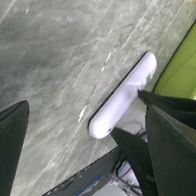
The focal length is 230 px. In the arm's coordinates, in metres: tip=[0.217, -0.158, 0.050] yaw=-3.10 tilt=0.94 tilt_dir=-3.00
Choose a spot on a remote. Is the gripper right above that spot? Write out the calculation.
Remote: pixel (124, 95)
Going straight down, the gripper lands at: (38, 78)
Error right in the picture: about 0.109 m
Error up in the picture: about -0.112 m
Picture right, in the arm's axes = (cos(yaw), sin(yaw)) = (cos(-3.10), sin(-3.10)) = (-0.999, -0.042)
Picture up, in the arm's axes = (-sin(yaw), cos(yaw)) = (0.042, -0.999)
Move = error right * picture right + error up * picture up = 0.109 * (-0.999, -0.042) + (-0.112) * (0.042, -0.999) = (-0.114, 0.107) m
Target = tip + move = (0.217, -0.158) + (-0.114, 0.107) = (0.103, -0.051) m
Length of the move = sqrt((-0.114)^2 + 0.107^2) = 0.156 m
Lined up (within 0.02 m)? 0.156 >= 0.02, so no
